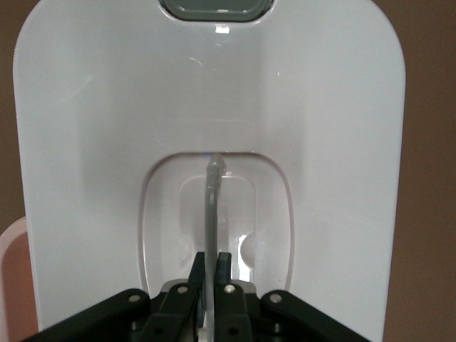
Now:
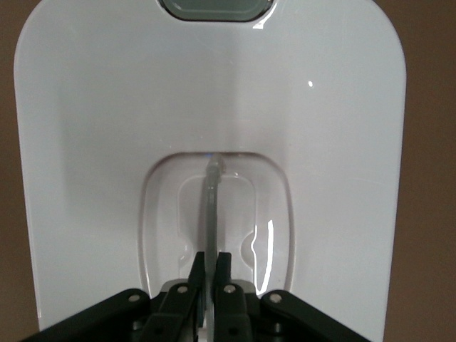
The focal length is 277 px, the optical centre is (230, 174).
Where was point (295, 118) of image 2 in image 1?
hidden
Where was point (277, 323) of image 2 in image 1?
on the gripper
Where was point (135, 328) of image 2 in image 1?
on the gripper
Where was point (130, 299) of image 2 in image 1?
on the gripper
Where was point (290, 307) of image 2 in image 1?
on the gripper
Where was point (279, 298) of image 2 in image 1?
on the gripper
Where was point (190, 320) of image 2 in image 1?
on the gripper
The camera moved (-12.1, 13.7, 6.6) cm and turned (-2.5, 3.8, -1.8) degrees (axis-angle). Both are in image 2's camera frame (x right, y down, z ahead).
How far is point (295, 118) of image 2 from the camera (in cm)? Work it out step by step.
Match in image 1: hidden, so can't triangulate
Depth: about 17.4 cm
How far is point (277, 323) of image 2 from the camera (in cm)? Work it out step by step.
Match in image 1: it moves with the camera, so can't triangulate
Depth: about 10.4 cm
